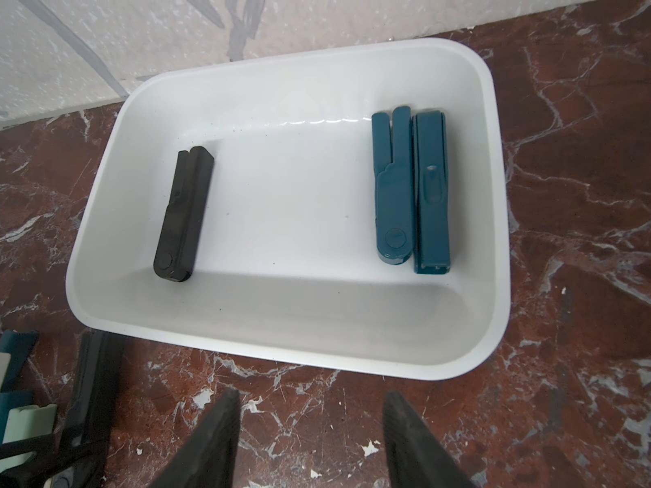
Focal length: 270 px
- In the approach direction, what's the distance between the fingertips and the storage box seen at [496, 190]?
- 117mm.
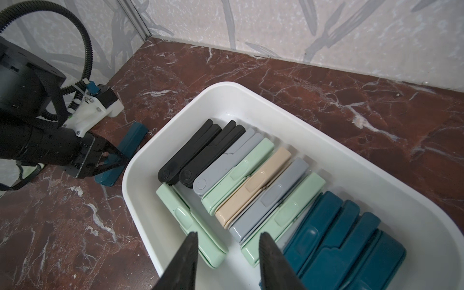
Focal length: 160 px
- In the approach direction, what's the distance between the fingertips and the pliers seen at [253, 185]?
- 127mm.
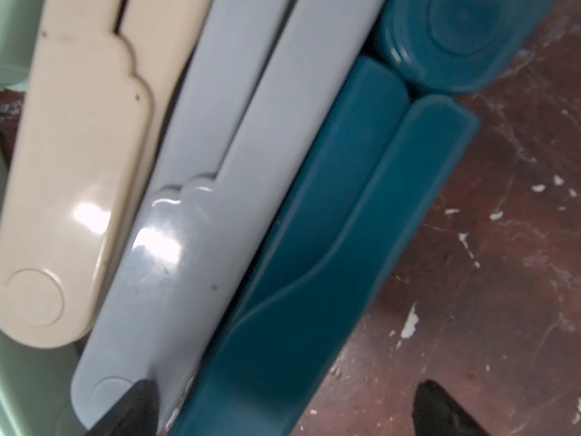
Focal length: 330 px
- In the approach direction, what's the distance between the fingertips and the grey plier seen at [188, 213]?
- 14mm.
